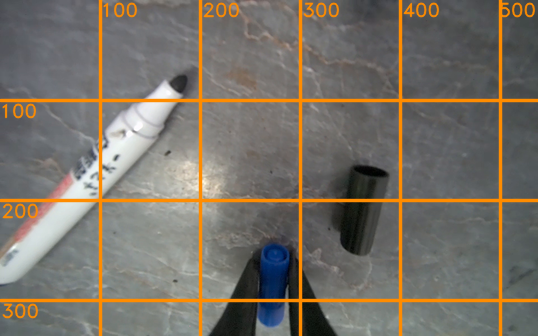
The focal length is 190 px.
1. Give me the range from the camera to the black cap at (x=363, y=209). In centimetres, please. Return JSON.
{"answer_cm": 7.4}
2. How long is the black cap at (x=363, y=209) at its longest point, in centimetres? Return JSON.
{"answer_cm": 3.5}
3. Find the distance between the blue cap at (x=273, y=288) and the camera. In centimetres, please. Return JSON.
{"answer_cm": 8.5}
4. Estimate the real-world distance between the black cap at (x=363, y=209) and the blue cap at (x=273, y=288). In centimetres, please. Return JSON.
{"answer_cm": 5.2}
